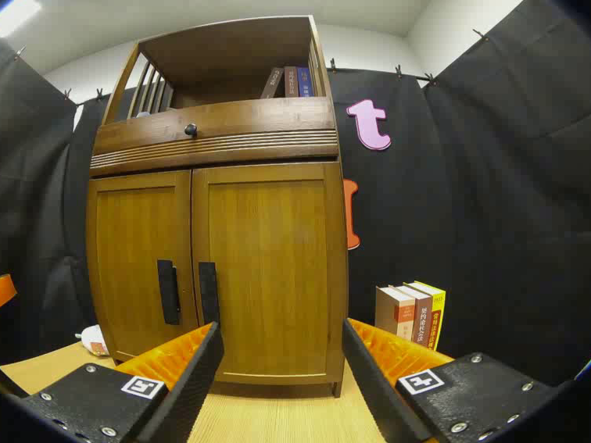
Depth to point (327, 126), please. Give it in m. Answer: 0.447 m.
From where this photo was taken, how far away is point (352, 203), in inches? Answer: 38.9 in.
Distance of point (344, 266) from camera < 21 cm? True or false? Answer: False.
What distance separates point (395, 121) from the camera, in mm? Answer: 1024 mm.
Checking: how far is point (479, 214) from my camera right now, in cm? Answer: 82.3 cm.
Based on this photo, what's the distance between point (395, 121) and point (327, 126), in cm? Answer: 77.9 cm.
